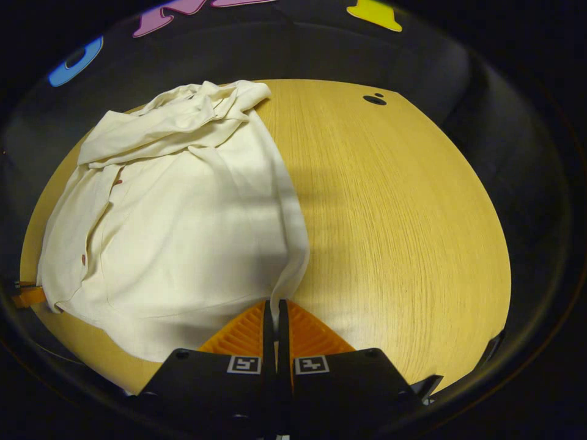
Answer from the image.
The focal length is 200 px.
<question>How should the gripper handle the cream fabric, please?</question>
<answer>Grip an edge gently and avoid snagging it.</answer>
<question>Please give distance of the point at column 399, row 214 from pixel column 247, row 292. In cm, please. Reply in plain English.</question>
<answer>About 17.8 cm, straight-line.</answer>
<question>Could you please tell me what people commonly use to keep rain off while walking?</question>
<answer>An umbrella.</answer>
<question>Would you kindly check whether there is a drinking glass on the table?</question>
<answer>No, there is no drinking glass on the table.</answer>
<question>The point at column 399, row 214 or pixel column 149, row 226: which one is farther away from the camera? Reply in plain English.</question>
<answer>I think the point at column 399, row 214.</answer>
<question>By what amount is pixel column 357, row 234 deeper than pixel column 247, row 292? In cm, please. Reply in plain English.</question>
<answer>Approximately 3.7 cm.</answer>
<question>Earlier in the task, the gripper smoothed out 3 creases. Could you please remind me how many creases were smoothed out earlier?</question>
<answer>The gripper smoothed out 3 creases earlier.</answer>
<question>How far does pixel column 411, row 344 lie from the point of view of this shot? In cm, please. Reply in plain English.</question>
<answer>It's about 12.3 cm away.</answer>
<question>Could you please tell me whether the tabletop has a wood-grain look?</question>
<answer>Yes, it does.</answer>
